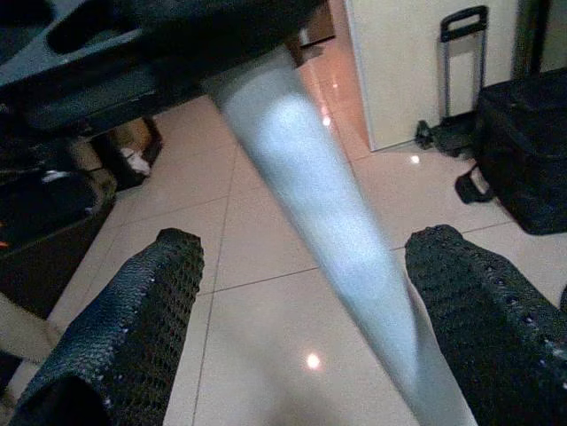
> What distance separates the spot at pixel column 88, row 61 from the camera? Give it in inches. No need to be exact.
It's 3 inches away.
> Depth reading at the spot at pixel column 367, row 58? Give it in inches. No need to be exact.
I'd say 47 inches.
> Can you tell how far the spot at pixel column 16, row 144 is from the camera? Give it in inches. No need to be exact.
It's about 3 inches away.
> What is the Euclidean distance between the spot at pixel column 367, row 58 and the spot at pixel column 252, row 144? Give it in inches. No need to be exact.
Close to 49 inches.
> So how far away from us is the spot at pixel column 454, row 284 in this picture? Give it in inches. No need to be exact.
Depth: 3 inches.
> Say how far the spot at pixel column 454, row 284 is from the spot at pixel column 43, row 97. Give it in inches. No need to be exact.
Somewhere around 4 inches.
> Estimate the camera's range to the spot at pixel column 43, row 97. Give it in inches. No need to be exact.
Around 3 inches.
> How far does the spot at pixel column 252, row 144 lie from the point of view of this shot? Give it in inches. No need to be exact.
3 inches or so.
